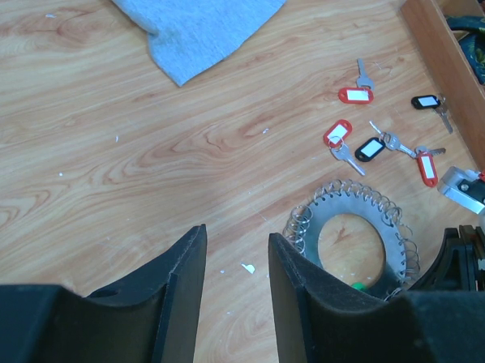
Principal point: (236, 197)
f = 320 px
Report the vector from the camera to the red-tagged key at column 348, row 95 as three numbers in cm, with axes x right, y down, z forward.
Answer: 14.6, -13.4, 41.4
